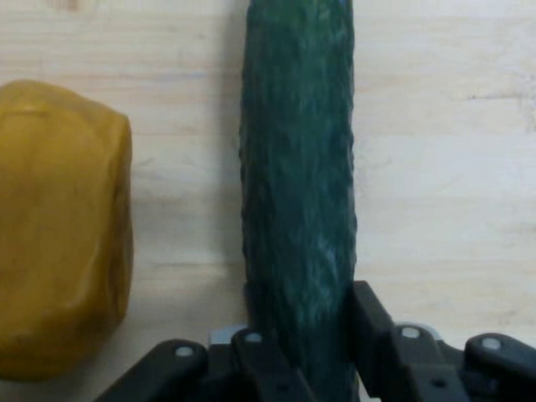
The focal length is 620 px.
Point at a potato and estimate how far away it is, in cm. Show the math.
Location: (31, 231)
Opposite edges: (22, 380), (51, 85)
Apparent span = sqrt((51 - 22)^2 + (380 - 85)^2) = 296 px
Real span ≈ 9.2 cm
Depth = focal length * real span / apparent span = 620 * 9.2 / 296 = 19.3 cm
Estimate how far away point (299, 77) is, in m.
0.188
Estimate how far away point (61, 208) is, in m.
0.182
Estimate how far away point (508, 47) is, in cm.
24.8
